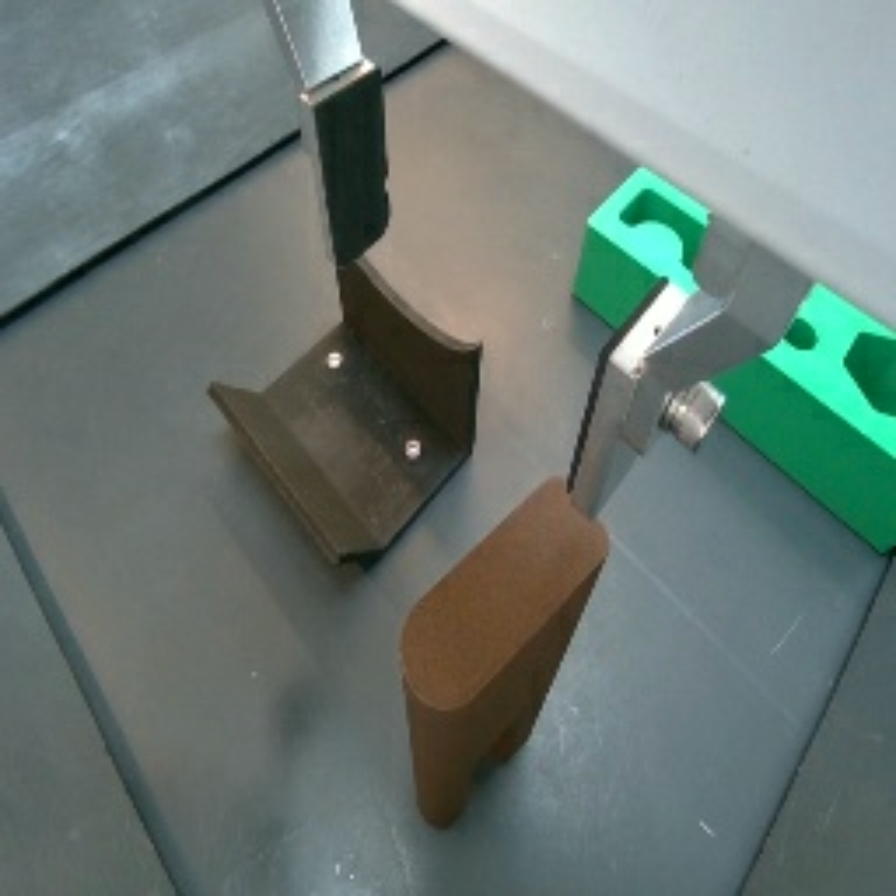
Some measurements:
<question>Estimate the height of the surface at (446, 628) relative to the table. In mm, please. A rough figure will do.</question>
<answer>150</answer>
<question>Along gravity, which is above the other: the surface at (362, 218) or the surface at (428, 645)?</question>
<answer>surface at (362, 218)</answer>
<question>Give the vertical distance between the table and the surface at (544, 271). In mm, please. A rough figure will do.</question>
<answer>0</answer>
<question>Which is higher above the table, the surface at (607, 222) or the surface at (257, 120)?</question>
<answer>surface at (607, 222)</answer>
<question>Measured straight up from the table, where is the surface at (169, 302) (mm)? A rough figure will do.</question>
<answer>0</answer>
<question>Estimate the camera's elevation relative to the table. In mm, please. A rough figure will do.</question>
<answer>285</answer>
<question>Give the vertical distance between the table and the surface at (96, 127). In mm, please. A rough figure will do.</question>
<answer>48</answer>
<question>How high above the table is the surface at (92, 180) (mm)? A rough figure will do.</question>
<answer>31</answer>
